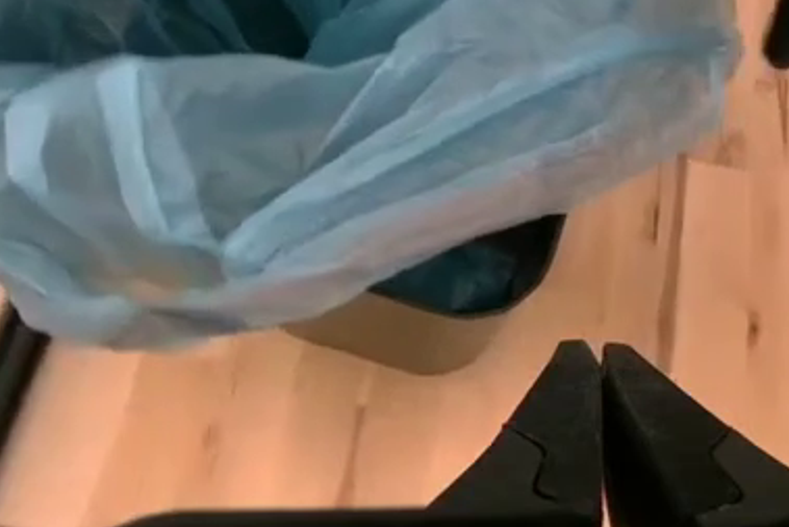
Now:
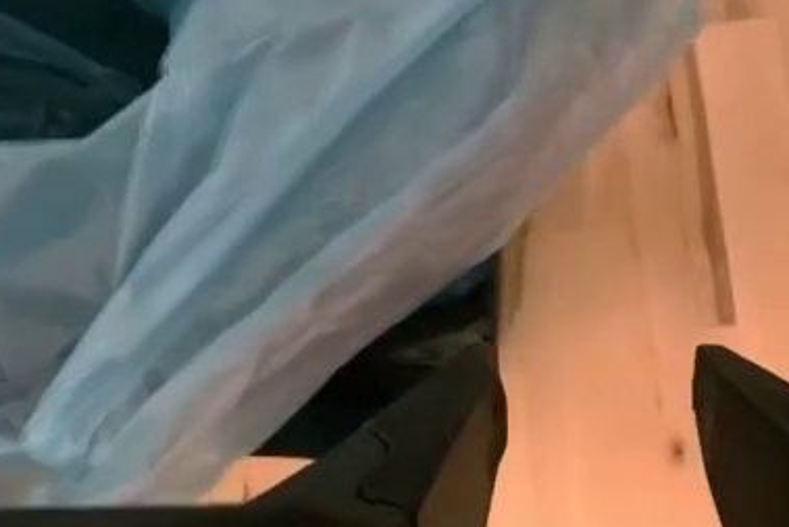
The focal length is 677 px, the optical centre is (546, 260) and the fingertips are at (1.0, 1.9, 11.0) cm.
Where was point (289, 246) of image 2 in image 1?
[434, 174]
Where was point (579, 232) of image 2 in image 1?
[558, 292]
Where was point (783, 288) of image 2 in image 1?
[714, 380]
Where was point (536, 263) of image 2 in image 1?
[519, 307]
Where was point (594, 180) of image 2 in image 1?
[583, 252]
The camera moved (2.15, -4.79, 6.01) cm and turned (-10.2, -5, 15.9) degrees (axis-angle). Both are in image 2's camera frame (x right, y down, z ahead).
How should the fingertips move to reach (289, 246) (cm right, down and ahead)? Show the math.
In image 1: (434, 174)
Lens distortion: small
Without the rotation = (434, 174) rotated by (10.2, 5, -15.9) degrees = (454, 78)
Parallax in y = 78 - 246 = -168 px
Pixels from centre = 78 - 260 = -182 px
Depth = (focal length * move down - pixels from centre * move ahead) / parallax = (677 * (-4.79) - (-182) * 6.01) / (-168) = (-3242.83 - (-1093.82)) / (-168) = -2149.01 / (-168) = 12.8 cm
Right of the camera = (x - centre x) * depth / focal length = (289 - 546) * 12.8 / 677 = -4.9 cm
Down from the camera = (y - centre y) * depth / focal length = (246 - 260) * 12.8 / 677 = -0.3 cm
Offset = (right, down, depth) - fingertips = (-4.9, -0.3, 12.8) - (1.0, 1.9, 11.0) = (-5.9, -2.2, 1.8) cm
Between the fingers? no
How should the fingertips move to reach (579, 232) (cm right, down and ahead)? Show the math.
In image 1: (558, 292)
Lens distortion: small
Without the rotation = (558, 292) rotated by (10.2, 5, -15.9) degrees = (609, 159)
Parallax in y = 159 - 232 = -73 px
Pixels from centre = 159 - 260 = -101 px
Depth = (focal length * move down - pixels from centre * move ahead) / parallax = (677 * (-4.79) - (-101) * 6.01) / (-73) = (-3242.83 - (-607.01)) / (-73) = -2635.82 / (-73) = 36.1 cm
Right of the camera = (x - centre x) * depth / focal length = (579 - 546) * 36.1 / 677 = 1.8 cm
Down from the camera = (y - centre y) * depth / focal length = (232 - 260) * 36.1 / 677 = -1.5 cm
Offset = (right, down, depth) - fingertips = (1.8, -1.5, 36.1) - (1.0, 1.9, 11.0) = (0.8, -3.4, 25.1) cm
Between the fingers? no
